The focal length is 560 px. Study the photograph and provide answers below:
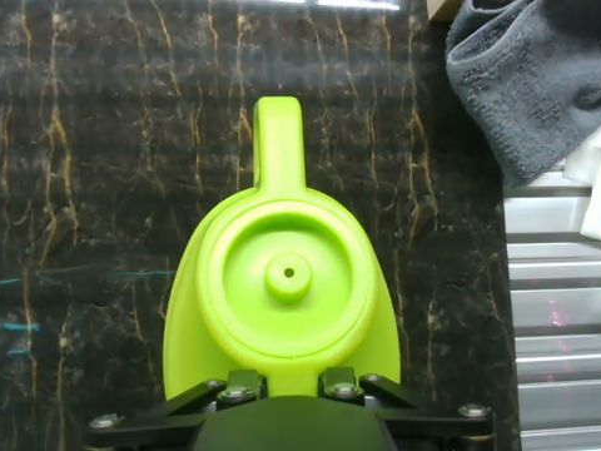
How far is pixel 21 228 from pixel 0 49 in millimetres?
143

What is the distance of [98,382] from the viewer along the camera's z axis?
44.0 centimetres

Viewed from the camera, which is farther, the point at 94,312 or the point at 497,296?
the point at 497,296

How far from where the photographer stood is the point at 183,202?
0.46 m

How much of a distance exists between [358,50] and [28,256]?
1.036ft

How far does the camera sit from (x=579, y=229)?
19.56 inches

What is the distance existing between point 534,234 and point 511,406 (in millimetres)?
147

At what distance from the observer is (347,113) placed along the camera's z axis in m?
0.48

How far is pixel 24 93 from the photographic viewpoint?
0.45m

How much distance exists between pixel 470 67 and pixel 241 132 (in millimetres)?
185

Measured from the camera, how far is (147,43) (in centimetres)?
46.2

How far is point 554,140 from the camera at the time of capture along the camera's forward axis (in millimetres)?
470

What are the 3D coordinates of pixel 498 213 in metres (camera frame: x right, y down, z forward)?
(0.171, -0.010, 0.488)

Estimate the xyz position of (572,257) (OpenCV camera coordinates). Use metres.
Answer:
(0.237, 0.028, 0.495)

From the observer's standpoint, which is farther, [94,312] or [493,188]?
[493,188]

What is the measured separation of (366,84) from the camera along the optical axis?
1.581 feet

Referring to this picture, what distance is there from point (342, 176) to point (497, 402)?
0.23m

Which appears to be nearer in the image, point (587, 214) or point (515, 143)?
point (515, 143)

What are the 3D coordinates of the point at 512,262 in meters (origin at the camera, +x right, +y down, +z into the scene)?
(0.182, 0.032, 0.488)

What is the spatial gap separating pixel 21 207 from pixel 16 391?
14.1 cm

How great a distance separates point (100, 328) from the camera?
44.3 cm
